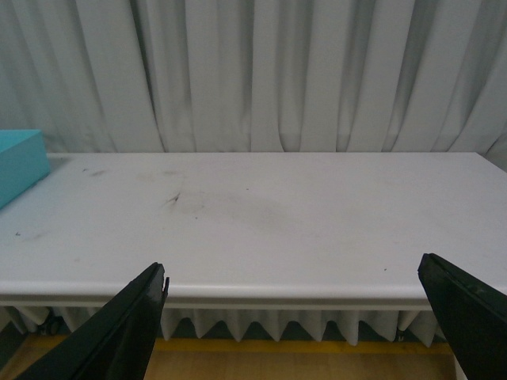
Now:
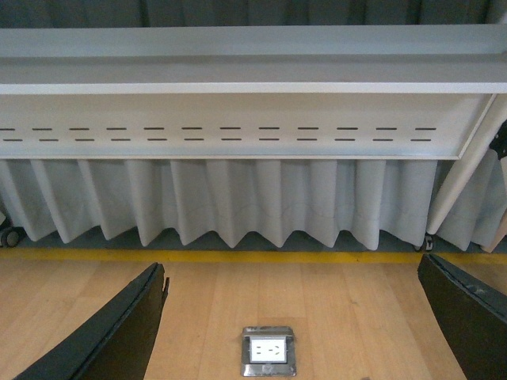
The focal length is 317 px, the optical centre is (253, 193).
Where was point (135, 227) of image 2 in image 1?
hidden
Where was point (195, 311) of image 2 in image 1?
hidden
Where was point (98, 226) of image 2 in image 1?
hidden
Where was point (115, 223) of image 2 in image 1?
hidden
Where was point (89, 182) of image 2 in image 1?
hidden
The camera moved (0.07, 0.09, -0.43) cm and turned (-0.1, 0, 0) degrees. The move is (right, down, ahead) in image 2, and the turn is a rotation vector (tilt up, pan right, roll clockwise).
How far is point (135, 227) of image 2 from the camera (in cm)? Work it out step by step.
Same point in image 1: hidden, so can't triangulate
Depth ~ 103.1 cm
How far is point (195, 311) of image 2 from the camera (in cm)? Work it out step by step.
Same point in image 1: hidden, so can't triangulate
Depth ~ 77.6 cm
